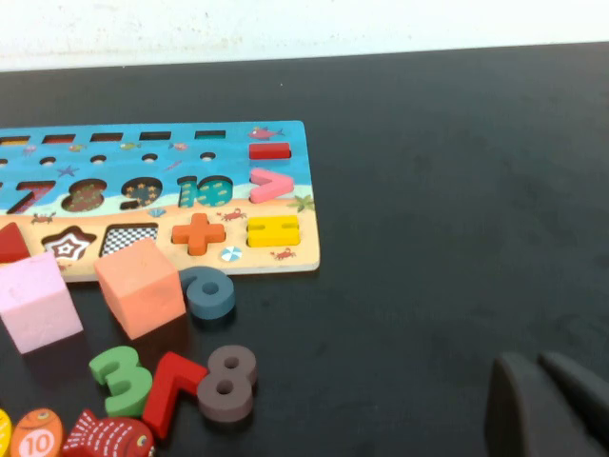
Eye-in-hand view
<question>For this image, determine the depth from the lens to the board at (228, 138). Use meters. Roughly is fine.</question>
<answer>Estimated at 0.42 meters.</answer>
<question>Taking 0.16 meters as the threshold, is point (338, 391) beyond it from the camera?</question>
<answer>yes</answer>
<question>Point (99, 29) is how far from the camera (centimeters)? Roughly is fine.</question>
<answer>It's roughly 55 centimeters from the lens.</answer>
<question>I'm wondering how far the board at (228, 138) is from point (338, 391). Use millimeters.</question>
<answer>Close to 222 millimeters.</answer>
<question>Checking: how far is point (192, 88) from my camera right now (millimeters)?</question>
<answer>Depth: 498 millimeters.</answer>
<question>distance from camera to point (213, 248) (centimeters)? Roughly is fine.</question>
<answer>33 centimeters, roughly.</answer>
